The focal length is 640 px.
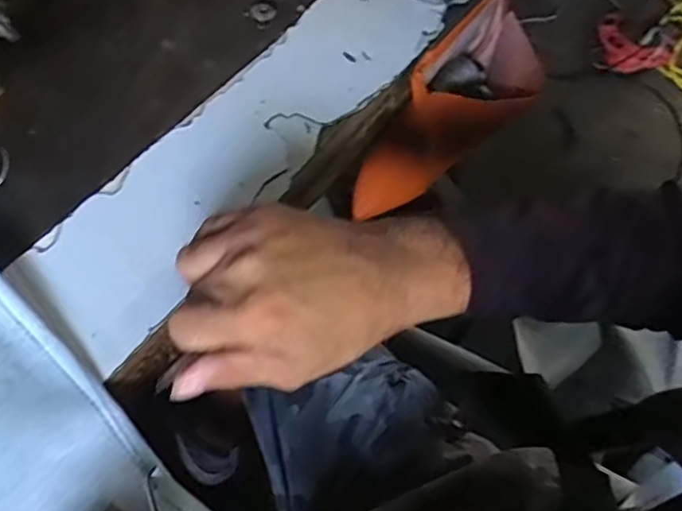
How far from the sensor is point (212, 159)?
436 mm

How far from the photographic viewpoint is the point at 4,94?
0.43m

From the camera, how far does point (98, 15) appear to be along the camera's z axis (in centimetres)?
49.6

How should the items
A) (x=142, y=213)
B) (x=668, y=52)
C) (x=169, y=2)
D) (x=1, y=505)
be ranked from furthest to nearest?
(x=668, y=52)
(x=169, y=2)
(x=142, y=213)
(x=1, y=505)

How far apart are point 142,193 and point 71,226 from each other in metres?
0.05

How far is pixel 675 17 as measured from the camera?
180.2 cm

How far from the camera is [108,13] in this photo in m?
0.50

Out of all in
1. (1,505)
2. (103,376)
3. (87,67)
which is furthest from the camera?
(87,67)

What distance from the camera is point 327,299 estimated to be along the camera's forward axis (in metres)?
0.32

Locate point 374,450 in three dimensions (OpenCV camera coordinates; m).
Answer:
(0.026, 0.166, 0.552)

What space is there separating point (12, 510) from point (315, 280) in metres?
0.19

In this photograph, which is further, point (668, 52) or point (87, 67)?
point (668, 52)

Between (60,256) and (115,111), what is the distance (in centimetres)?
13.1

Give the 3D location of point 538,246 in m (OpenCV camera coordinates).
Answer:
(0.109, -0.005, 0.375)

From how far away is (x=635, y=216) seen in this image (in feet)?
1.24

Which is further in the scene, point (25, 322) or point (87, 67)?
point (87, 67)

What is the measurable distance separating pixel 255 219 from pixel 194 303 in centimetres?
5.4

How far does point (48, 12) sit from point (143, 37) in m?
0.08

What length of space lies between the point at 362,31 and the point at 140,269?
0.932 feet

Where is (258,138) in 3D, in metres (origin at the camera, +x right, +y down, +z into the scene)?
(-0.061, -0.085, 0.457)

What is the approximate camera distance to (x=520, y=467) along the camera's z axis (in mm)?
553

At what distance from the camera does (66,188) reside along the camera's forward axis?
1.324ft

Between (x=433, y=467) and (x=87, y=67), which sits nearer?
(x=87, y=67)
